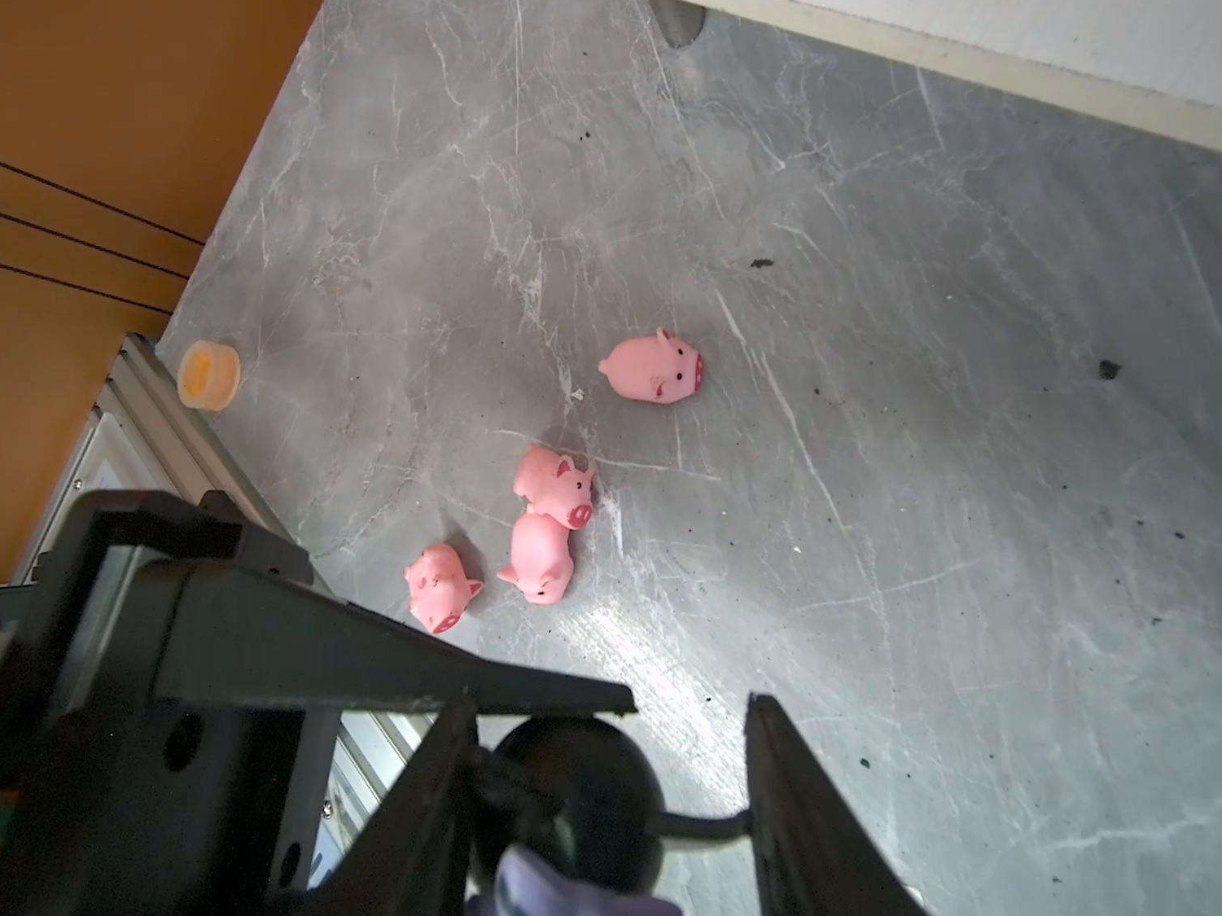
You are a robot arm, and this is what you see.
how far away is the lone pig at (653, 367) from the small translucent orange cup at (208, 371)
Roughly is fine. Around 377 millimetres.
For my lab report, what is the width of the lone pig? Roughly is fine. Best guess: 46 millimetres.
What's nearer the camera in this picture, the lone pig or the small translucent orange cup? Looks like the lone pig.
